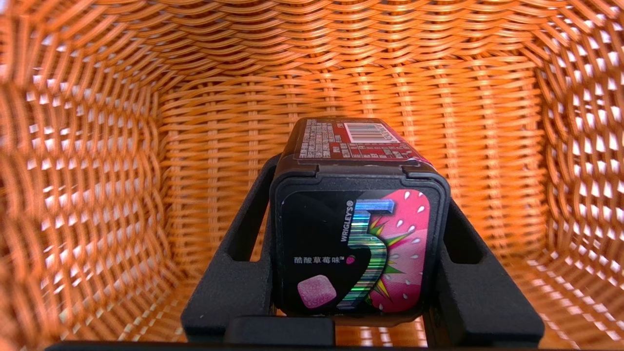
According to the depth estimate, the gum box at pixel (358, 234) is 7.4 cm from the camera.
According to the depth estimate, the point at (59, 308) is 13.1 cm from the camera.
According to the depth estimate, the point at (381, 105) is 19.1 cm from the camera.
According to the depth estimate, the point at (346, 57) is 18.5 cm from the camera.
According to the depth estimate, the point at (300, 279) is 7.8 cm from the camera.
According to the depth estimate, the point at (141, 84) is 18.1 cm from the camera.
